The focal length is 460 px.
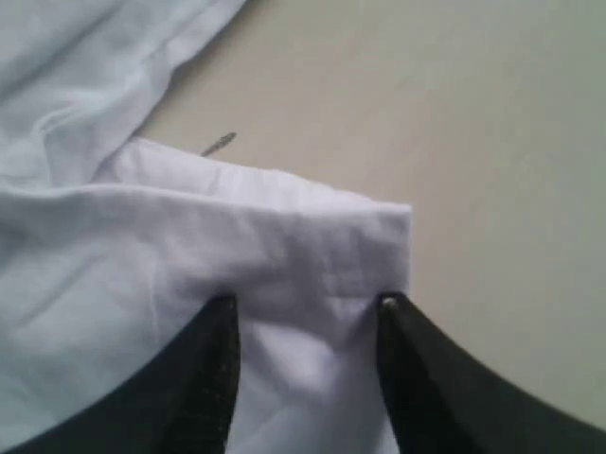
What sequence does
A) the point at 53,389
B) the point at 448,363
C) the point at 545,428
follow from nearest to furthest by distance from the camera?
the point at 545,428
the point at 448,363
the point at 53,389

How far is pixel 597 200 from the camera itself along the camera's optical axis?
13.4cm

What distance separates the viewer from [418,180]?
5.26 inches

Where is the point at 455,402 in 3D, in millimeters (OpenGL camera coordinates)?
(23, -29, -70)

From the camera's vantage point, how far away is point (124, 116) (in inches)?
4.88

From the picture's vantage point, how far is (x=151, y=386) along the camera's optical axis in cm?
7.7

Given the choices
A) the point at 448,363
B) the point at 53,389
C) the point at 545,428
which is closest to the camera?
the point at 545,428

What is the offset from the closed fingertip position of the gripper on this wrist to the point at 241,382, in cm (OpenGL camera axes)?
(-1.7, -1.4, -0.3)

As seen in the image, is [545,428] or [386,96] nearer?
[545,428]

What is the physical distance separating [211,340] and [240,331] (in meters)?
0.029

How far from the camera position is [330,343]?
0.403 feet

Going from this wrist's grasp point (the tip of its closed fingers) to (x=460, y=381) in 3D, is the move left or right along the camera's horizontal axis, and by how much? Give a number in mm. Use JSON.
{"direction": "right", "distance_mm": 24}

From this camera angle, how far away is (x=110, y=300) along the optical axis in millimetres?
118

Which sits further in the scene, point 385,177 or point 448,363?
point 385,177

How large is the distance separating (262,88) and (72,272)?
70mm

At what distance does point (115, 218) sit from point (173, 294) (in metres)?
0.024

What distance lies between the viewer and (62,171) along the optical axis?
4.76 inches

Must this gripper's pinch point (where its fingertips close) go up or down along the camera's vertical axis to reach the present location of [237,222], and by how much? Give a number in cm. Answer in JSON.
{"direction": "up", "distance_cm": 2.8}

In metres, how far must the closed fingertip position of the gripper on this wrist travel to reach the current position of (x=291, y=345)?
0.007

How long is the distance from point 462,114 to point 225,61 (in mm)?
68

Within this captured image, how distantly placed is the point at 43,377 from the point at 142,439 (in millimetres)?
72

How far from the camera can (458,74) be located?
0.428 feet

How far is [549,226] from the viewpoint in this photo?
13.5 cm

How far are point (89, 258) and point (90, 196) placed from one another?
0.016m

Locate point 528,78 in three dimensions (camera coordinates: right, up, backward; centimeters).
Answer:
(6.3, 3.6, -13.1)

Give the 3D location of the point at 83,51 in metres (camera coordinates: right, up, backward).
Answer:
(-0.057, 0.040, -0.123)

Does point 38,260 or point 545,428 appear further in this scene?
point 38,260
